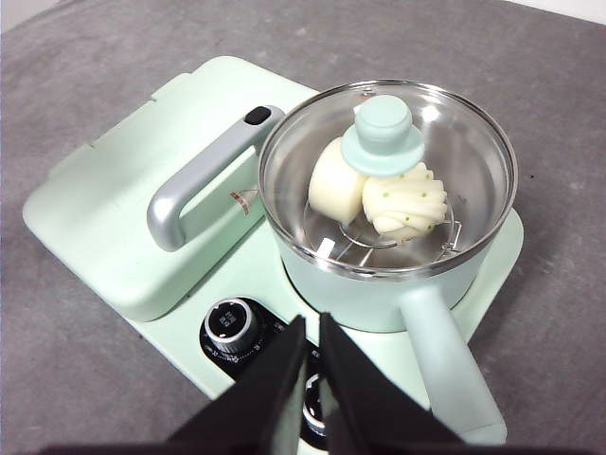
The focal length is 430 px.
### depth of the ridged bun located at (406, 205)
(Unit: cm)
27.1cm

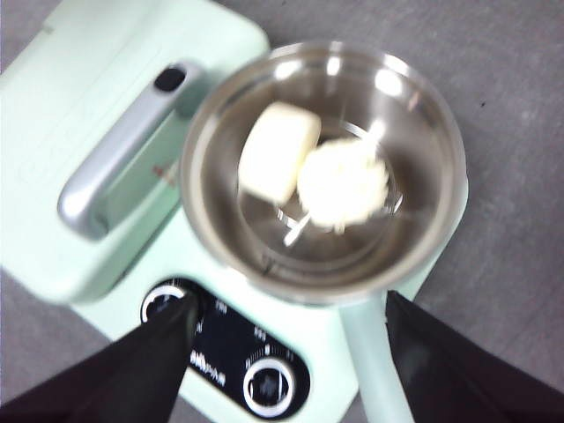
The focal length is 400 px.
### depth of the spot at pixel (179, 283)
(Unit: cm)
28.5cm

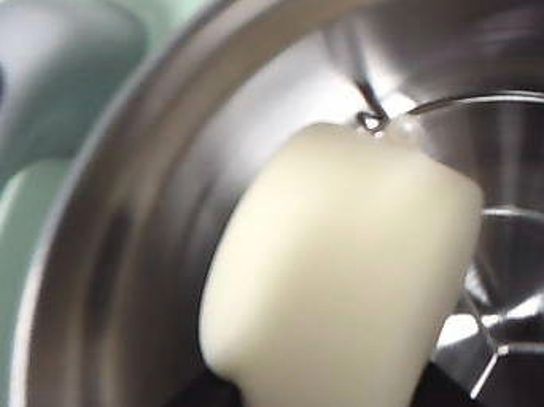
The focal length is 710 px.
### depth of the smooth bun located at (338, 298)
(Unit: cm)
10.2cm

